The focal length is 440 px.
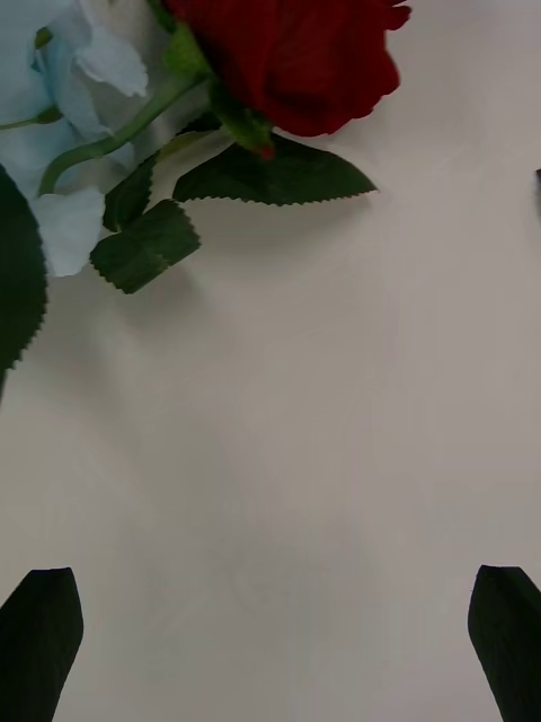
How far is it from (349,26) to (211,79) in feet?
0.139

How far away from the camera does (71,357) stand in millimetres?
189

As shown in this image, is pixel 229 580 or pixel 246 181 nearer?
pixel 246 181

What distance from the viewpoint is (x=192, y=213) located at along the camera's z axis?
6.73 inches

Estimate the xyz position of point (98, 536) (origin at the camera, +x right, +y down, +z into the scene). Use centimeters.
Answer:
(-8.1, 8.5, 21.6)

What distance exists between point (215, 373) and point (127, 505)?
80mm

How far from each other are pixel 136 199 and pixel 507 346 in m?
0.155

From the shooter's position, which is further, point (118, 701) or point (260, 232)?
point (118, 701)

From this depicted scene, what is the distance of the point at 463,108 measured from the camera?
15.7cm

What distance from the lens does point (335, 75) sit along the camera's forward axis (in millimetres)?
119

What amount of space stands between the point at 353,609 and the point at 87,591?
137 mm

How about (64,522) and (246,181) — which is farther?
(64,522)

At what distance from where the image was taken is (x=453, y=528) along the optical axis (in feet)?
0.680

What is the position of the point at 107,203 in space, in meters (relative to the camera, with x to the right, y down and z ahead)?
(-0.055, -0.056, 0.155)

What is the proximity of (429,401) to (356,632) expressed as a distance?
0.430 feet

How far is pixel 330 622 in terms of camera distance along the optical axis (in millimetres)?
226

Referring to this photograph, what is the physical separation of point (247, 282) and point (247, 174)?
0.042m

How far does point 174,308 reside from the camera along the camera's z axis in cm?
18.2

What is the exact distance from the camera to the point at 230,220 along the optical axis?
0.171 meters

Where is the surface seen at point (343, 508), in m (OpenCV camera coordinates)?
(0.037, 0.068, 0.206)

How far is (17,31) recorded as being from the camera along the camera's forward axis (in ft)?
0.362
